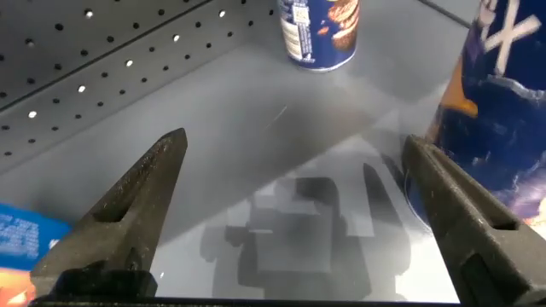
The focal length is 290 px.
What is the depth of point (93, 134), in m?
0.282
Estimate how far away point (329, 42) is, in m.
0.235
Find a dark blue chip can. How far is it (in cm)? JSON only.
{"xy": [319, 21], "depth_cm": 21.8}
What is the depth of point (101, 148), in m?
0.271
